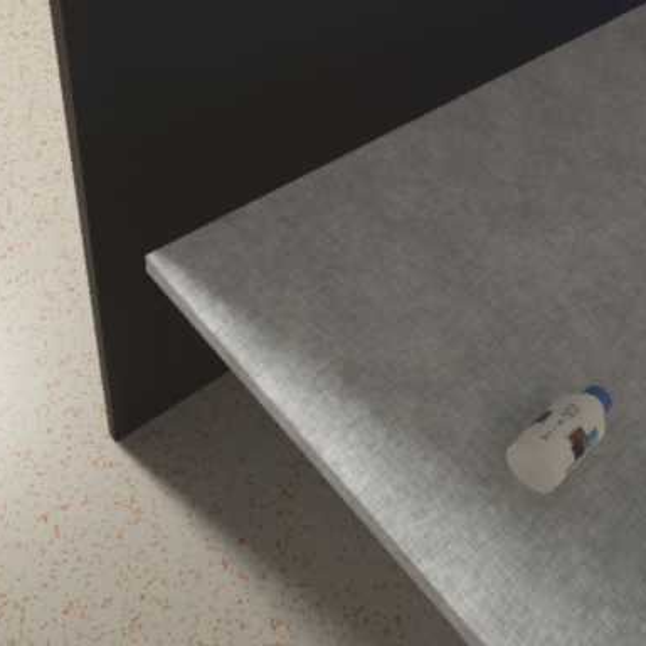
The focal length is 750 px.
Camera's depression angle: 56°
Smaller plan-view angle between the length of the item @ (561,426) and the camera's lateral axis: 43°
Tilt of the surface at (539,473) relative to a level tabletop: 90°
